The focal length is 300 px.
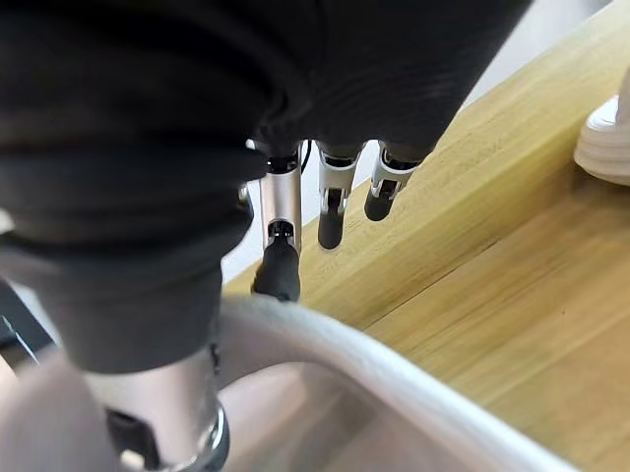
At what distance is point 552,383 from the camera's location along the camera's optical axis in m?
0.091

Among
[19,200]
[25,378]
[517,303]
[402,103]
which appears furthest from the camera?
[517,303]

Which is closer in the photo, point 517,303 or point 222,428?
point 222,428

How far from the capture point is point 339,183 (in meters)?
0.118

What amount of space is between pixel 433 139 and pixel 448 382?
8.9 cm

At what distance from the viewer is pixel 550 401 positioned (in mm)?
88

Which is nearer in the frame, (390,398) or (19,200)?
(19,200)

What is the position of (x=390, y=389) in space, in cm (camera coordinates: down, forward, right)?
(4.7, 9.6, 2.7)

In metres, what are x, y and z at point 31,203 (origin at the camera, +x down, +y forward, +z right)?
(-0.006, 0.040, -0.037)

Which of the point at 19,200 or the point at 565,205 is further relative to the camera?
the point at 565,205

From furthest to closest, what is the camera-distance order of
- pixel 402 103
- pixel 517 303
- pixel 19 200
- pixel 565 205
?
pixel 565 205, pixel 517 303, pixel 402 103, pixel 19 200

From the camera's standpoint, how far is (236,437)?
0.132 metres

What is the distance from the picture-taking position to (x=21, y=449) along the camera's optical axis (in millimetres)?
70

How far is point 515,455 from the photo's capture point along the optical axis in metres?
0.072

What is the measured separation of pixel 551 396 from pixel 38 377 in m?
0.153

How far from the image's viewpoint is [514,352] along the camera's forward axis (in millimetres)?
105

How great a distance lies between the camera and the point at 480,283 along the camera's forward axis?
141 millimetres

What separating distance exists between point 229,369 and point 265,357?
14 millimetres

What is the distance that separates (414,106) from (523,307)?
97mm

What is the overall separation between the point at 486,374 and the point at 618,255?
2.57 inches

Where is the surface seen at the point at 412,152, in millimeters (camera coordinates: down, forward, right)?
(-28, 91, 33)

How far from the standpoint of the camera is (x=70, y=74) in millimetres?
34
